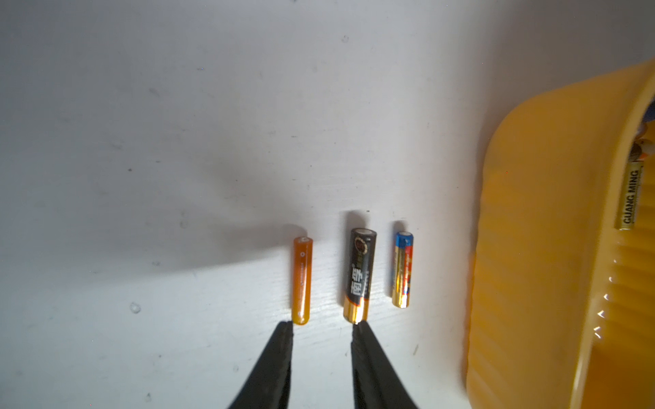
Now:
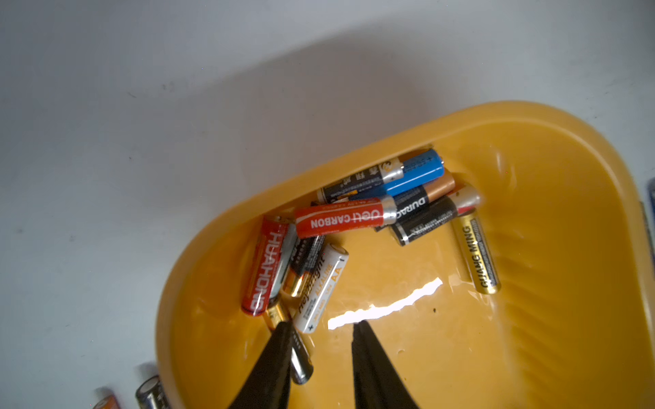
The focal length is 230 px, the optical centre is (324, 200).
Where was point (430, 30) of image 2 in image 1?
out of view
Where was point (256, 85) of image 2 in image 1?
out of view
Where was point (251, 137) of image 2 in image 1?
[524, 24]
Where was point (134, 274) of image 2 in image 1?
[380, 105]
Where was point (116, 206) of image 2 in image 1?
[395, 23]
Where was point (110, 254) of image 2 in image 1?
[368, 72]
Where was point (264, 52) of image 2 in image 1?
out of view
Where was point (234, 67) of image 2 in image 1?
out of view
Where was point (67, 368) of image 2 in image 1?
[261, 187]
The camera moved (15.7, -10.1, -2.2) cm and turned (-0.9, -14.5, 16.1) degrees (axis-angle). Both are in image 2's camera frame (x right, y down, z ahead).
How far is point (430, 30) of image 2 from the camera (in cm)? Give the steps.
Match in image 1: out of view, so can't triangulate
Estimated depth ≈ 12.1 cm
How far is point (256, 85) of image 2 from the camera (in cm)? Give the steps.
Match in image 1: out of view, so can't triangulate
Estimated depth ≈ 12.3 cm
